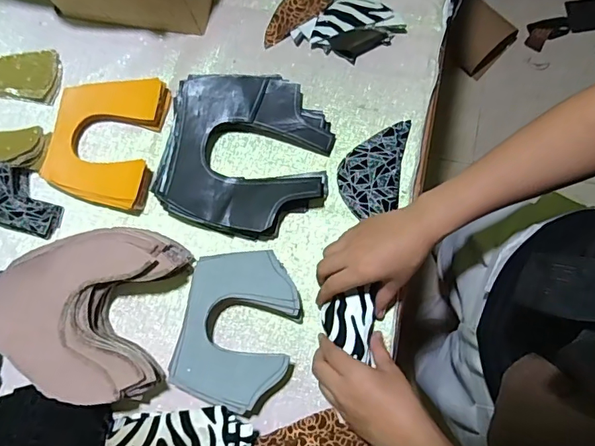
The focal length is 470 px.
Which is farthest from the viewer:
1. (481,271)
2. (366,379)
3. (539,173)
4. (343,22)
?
(343,22)

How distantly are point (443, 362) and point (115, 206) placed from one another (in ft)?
1.558

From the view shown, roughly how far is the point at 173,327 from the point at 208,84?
28.3 cm

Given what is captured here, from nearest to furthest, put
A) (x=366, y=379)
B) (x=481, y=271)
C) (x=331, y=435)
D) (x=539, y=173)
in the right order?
(x=539, y=173)
(x=366, y=379)
(x=331, y=435)
(x=481, y=271)

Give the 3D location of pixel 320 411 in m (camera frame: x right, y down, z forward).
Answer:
(0.025, 0.196, 0.489)

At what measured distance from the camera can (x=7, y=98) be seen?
24.12 inches

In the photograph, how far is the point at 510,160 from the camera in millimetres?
394

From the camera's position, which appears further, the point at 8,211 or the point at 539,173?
the point at 8,211

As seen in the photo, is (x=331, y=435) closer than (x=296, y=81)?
Yes

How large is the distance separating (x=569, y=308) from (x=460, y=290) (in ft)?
1.044

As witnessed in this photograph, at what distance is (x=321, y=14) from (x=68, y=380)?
0.501m

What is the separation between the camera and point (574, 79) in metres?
1.244

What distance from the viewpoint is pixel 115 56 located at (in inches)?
24.60

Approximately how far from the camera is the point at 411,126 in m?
0.550

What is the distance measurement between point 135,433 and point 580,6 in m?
1.515

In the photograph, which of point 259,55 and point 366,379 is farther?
point 259,55

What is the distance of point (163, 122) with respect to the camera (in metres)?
0.582

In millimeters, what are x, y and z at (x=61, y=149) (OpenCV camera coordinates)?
(-277, -87, 567)

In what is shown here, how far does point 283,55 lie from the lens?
59.4 centimetres

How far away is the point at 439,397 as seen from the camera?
1.962ft

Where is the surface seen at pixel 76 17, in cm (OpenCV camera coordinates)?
(-28.7, -26.7, 62.5)

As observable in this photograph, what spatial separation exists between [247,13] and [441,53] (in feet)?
0.830

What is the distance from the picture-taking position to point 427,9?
58.0 centimetres
